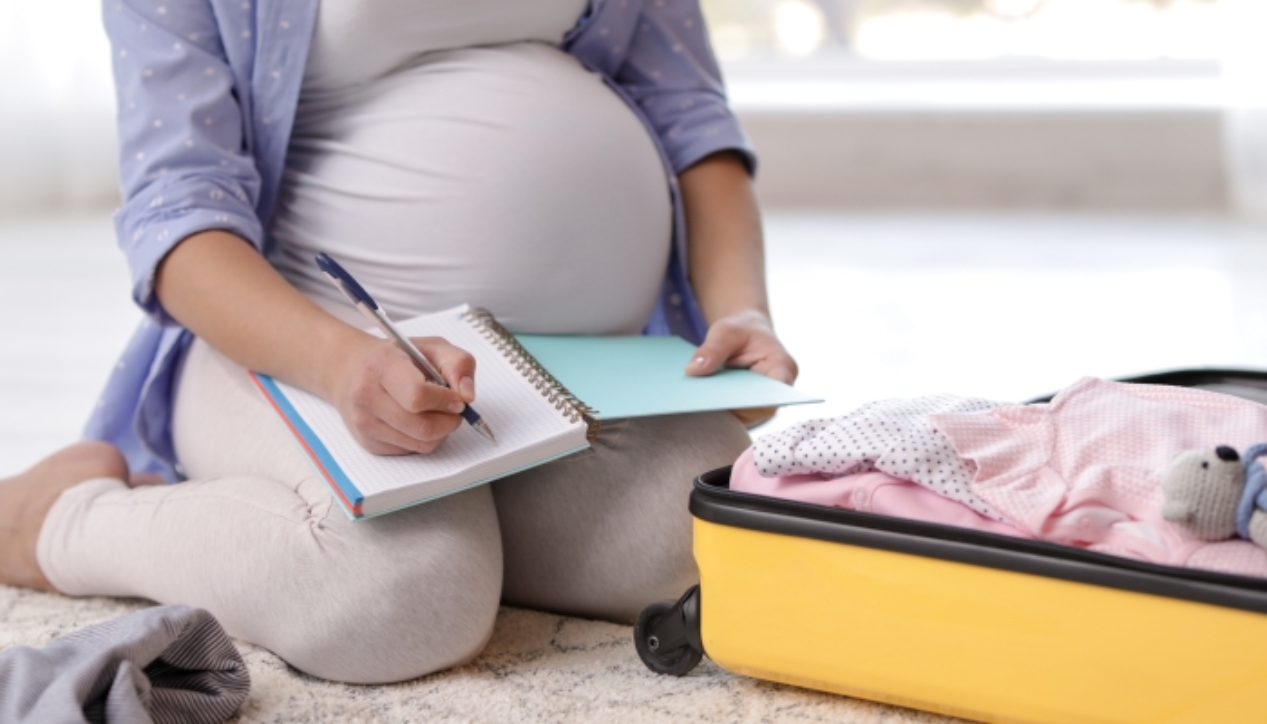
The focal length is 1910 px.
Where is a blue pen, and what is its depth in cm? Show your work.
Pixel: (391, 332)
Edges: (319, 254), (496, 440)
Apparent size = sqrt((496 - 319)^2 + (440 - 254)^2) = 257 px
Real size: about 13.8 cm
Depth = focal length * real size / apparent size = 1910 * 13.8 / 257 = 102.6 cm
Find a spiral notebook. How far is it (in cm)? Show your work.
Pixel: (507, 409)
Edges: (306, 447), (811, 399)
Apparent size = sqrt((811 - 306)^2 + (447 - 399)^2) = 507 px
Real size: about 28.4 cm
Depth = focal length * real size / apparent size = 1910 * 28.4 / 507 = 107.0 cm
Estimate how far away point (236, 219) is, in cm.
116.2
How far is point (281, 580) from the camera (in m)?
1.070
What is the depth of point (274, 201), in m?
1.261
